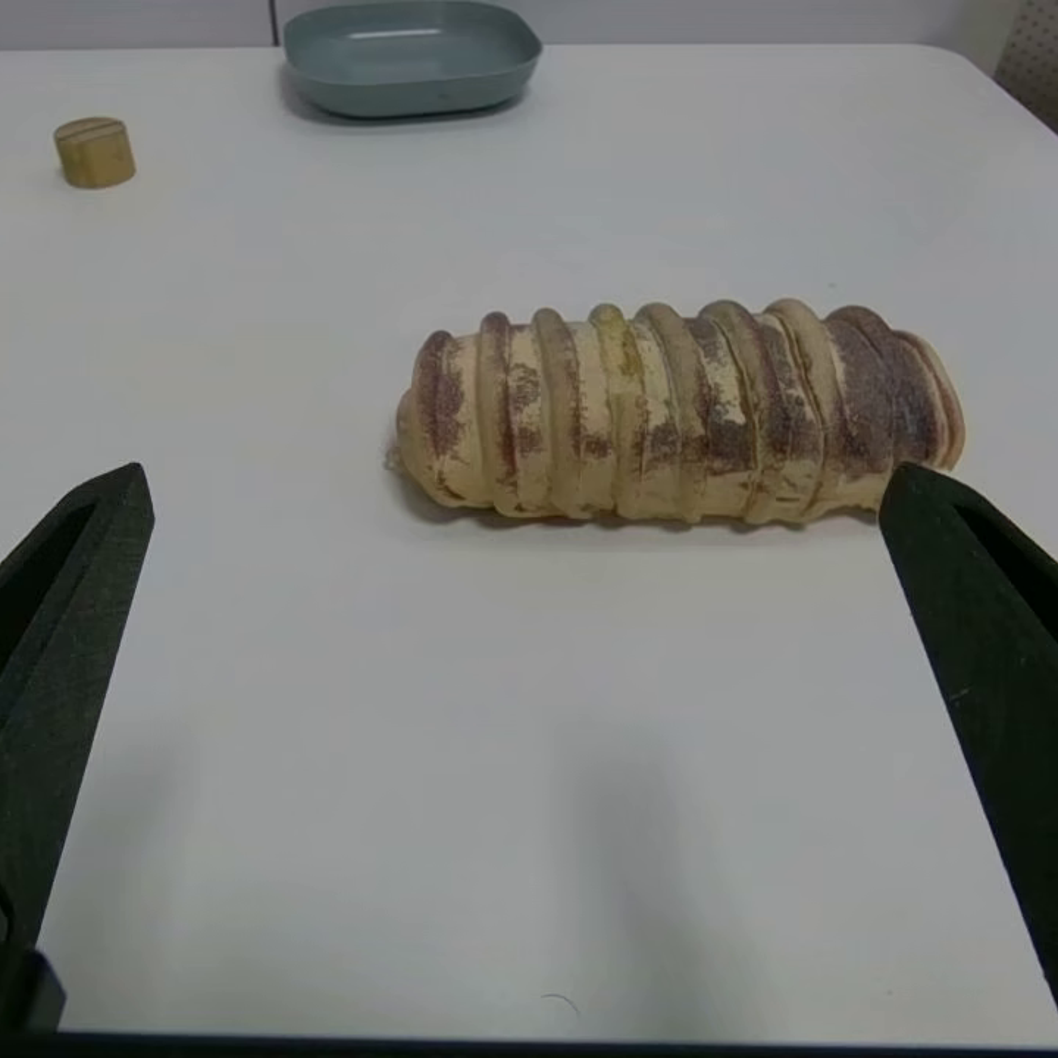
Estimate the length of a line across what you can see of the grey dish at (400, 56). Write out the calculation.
Actual size ≈ 13.5 cm
Edge pixels: (288, 66), (540, 47)
Apparent size = √((540 - 288)² + (66 - 47)²) = 253 px
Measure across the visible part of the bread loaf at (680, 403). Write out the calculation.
Actual size ≈ 5.6 cm
Edge pixels: (678, 313), (683, 518)
Apparent size = √((683 - 678)² + (518 - 313)²) = 205 px
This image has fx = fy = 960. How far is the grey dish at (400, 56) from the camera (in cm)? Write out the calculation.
Depth = focal length × actual size / apparent size = 960 × 13.5 / 253 = 51.2 cm
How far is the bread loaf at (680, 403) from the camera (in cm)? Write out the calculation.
Depth = focal length × actual size / apparent size = 960 × 5.6 / 205 = 26.2 cm
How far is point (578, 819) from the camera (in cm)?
20.1
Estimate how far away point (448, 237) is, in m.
0.390
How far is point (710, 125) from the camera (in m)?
0.471
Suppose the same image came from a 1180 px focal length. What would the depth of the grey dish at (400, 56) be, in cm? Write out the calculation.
Depth = focal length × actual size / apparent size = 1180 × 13.5 / 253 = 63.0 cm
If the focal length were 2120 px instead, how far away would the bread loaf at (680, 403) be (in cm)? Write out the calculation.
Depth = focal length × actual size / apparent size = 2120 × 5.6 / 205 = 57.9 cm
